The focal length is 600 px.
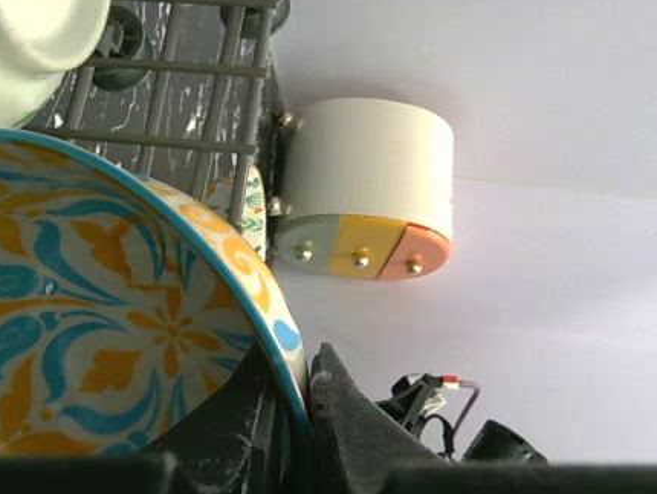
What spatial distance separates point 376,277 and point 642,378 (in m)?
0.41

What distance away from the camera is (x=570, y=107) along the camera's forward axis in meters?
0.77

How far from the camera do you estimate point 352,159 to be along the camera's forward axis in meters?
0.74

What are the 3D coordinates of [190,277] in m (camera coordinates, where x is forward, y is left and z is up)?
(0.155, 0.036, -0.008)

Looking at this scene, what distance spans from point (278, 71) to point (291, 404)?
0.71 metres

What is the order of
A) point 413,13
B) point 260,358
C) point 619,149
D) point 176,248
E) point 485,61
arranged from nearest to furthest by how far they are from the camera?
point 260,358 → point 176,248 → point 413,13 → point 485,61 → point 619,149

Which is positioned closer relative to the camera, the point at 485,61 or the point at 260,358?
the point at 260,358

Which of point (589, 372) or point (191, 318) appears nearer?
point (191, 318)

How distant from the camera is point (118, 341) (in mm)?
162

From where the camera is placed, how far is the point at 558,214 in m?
0.96

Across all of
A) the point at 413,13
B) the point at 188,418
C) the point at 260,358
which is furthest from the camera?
the point at 413,13

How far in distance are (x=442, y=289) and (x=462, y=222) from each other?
115 mm

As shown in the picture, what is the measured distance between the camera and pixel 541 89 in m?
0.74

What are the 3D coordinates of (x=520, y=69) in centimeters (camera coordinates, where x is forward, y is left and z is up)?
(71.3, -22.2, 20.5)

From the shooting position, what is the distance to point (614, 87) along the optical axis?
72.5cm

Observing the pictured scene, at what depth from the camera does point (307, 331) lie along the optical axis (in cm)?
90.9

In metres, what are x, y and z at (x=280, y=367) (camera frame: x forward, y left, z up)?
(0.104, 0.009, -0.021)

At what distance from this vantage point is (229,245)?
0.12 meters

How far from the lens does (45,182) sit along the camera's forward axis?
138 millimetres

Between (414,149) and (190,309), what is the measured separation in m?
0.63

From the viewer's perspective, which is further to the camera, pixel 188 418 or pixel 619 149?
pixel 619 149

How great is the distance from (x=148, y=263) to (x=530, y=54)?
0.64 meters

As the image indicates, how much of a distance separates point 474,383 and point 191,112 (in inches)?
24.42
